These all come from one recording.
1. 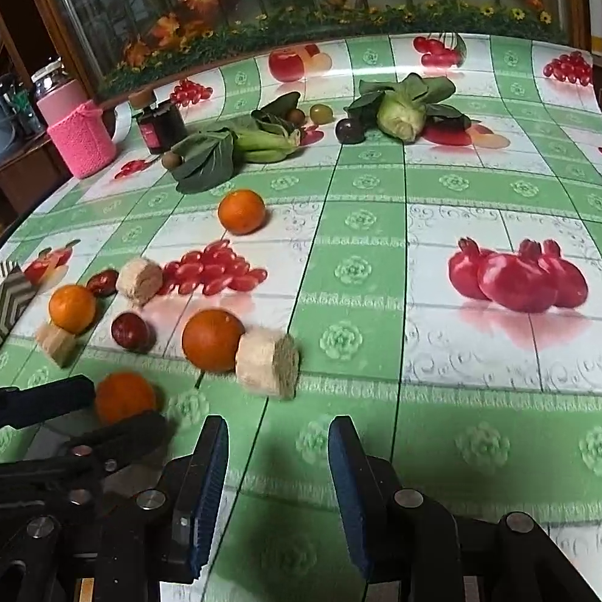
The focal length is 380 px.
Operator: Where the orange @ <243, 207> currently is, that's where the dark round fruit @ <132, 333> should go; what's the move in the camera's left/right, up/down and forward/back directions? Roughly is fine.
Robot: 0.06 metres to the right / 0.08 metres up / 0.04 metres forward
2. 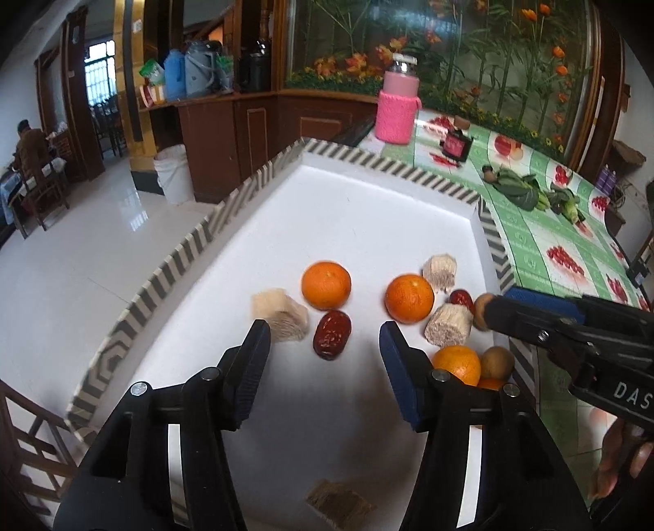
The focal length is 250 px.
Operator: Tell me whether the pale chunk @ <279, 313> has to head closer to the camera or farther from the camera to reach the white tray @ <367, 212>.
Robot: Farther
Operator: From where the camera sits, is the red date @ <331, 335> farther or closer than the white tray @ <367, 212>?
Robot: Closer
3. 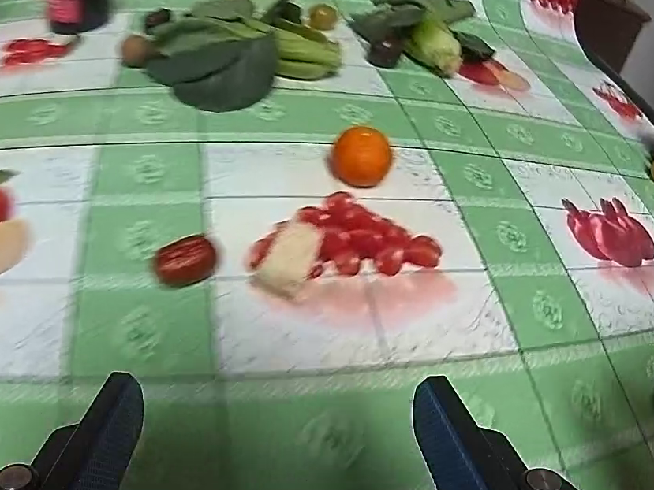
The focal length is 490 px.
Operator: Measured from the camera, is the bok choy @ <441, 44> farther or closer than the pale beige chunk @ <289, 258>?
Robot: Farther
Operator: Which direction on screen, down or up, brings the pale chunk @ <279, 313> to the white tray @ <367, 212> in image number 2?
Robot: Up
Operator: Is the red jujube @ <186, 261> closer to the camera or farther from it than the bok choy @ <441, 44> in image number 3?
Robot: Closer
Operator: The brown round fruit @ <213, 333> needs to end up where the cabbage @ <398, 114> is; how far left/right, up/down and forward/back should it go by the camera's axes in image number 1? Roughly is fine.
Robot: 0.14 metres to the right / 0.20 metres up / 0.11 metres forward
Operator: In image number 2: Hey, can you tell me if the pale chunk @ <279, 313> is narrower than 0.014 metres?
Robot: No
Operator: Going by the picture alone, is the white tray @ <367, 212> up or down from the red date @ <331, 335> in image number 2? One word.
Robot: Up
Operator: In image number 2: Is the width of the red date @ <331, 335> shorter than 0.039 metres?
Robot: Yes
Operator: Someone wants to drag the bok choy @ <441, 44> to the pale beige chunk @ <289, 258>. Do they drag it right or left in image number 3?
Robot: Left
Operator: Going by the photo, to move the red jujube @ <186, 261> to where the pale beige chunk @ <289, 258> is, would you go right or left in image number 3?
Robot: Right
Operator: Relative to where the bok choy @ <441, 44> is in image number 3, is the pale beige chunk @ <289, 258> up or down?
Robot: Down
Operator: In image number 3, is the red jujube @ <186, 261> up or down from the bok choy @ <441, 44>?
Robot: Down
